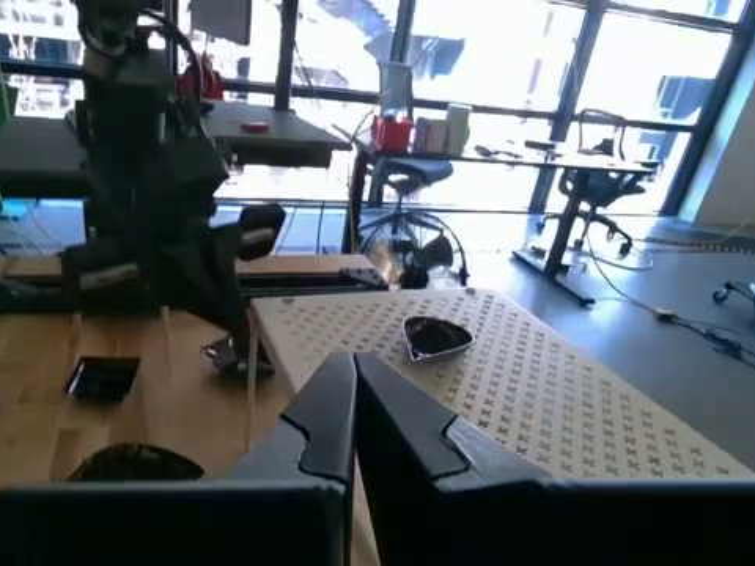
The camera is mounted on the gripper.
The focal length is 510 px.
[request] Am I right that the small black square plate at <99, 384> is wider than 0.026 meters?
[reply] Yes.
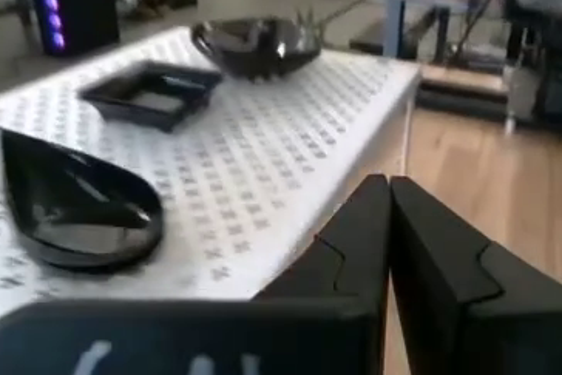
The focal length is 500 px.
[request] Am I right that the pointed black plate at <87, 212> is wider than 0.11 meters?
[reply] No.
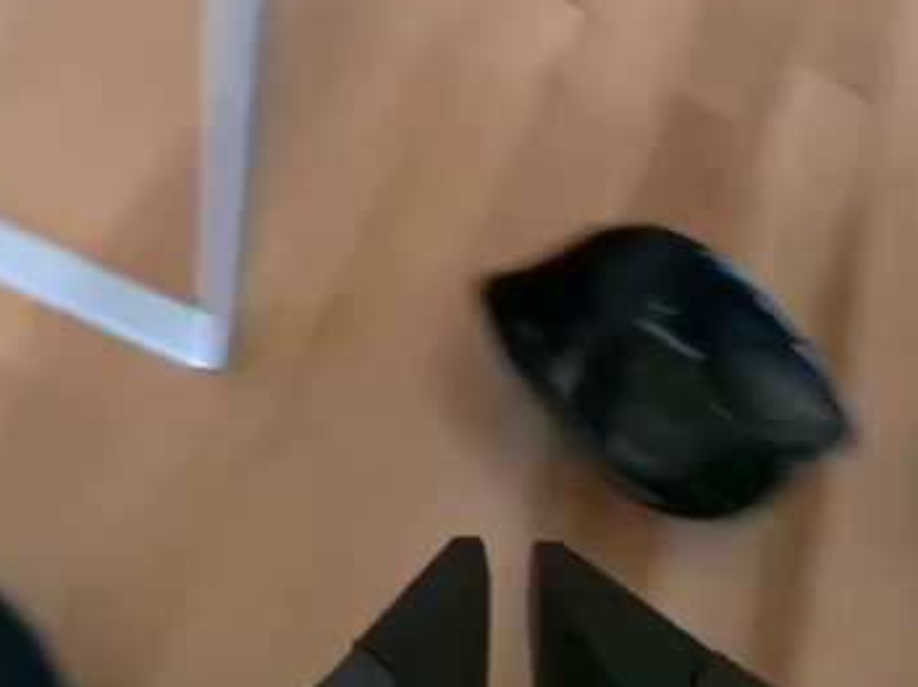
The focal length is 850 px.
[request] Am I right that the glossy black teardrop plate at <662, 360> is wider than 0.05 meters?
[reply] Yes.
